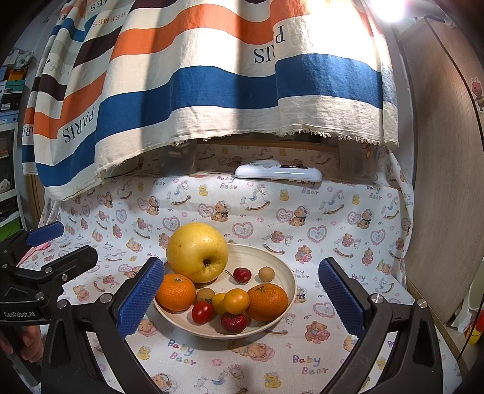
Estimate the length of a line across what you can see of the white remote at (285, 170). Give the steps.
Physical size ≈ 13.6 cm
Opposite edges: (236, 168), (321, 173)
Size in pixels = √((321 − 236)² + (173 − 168)²) = 85 px
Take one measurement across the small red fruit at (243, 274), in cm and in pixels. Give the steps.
Physical size ≈ 2.6 cm
Opposite edges: (233, 273), (251, 276)
Size in pixels = √((251 − 233)² + (276 − 273)²) = 18 px
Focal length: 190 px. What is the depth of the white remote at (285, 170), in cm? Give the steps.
Depth = focal length × physical size ÷ size in pixels = 190 × 13.6 ÷ 85 = 30.4 cm
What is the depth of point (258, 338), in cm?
16.5
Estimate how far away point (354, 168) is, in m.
0.289
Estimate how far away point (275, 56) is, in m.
0.216
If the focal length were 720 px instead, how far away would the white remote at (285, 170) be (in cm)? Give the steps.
Depth = focal length × physical size ÷ size in pixels = 720 × 13.6 ÷ 85 = 115.2 cm
